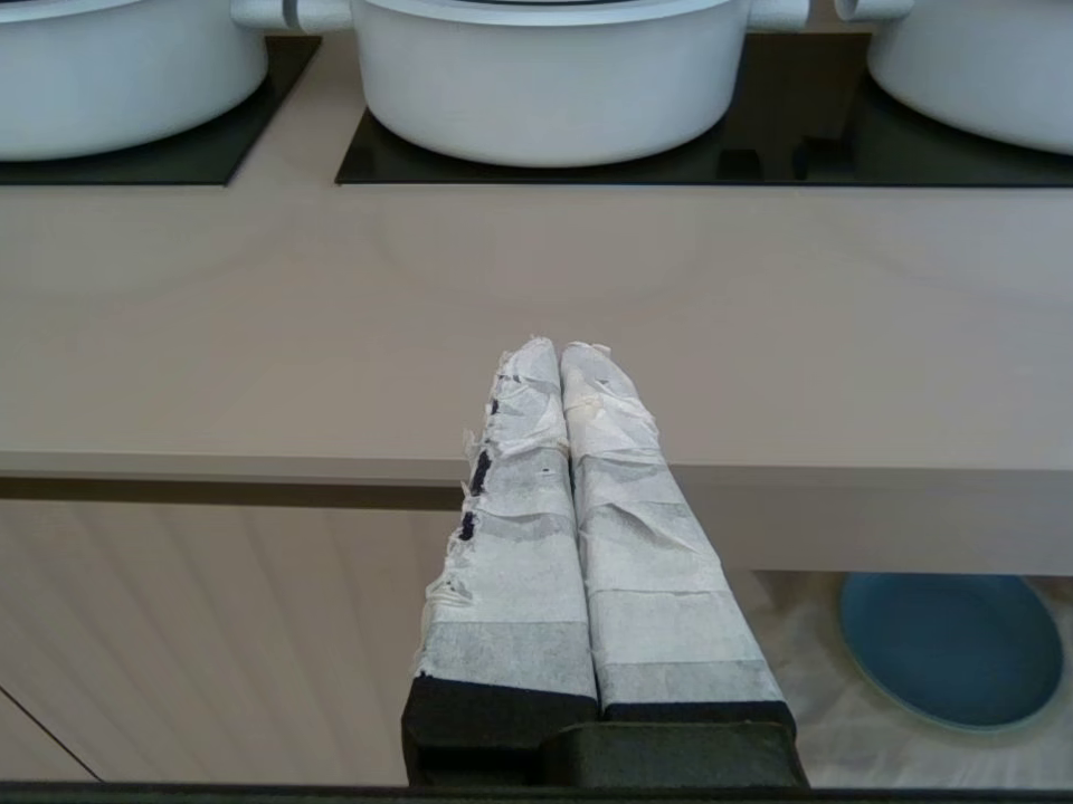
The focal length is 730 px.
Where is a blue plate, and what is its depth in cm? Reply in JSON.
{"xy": [950, 634], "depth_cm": 67.5}
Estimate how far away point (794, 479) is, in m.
0.318
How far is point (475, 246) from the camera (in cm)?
43.9
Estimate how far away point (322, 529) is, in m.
0.338
